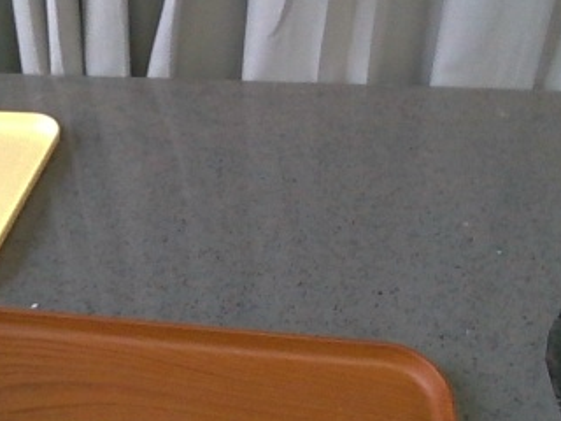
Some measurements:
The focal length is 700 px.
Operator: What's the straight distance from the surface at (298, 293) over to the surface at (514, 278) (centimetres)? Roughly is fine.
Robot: 14
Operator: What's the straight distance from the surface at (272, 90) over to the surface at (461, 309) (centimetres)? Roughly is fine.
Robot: 31
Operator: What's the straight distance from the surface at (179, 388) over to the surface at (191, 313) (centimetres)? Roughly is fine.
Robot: 6
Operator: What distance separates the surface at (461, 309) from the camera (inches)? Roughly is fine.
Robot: 18
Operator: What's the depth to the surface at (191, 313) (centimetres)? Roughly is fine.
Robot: 44
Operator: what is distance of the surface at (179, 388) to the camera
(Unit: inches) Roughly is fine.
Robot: 15
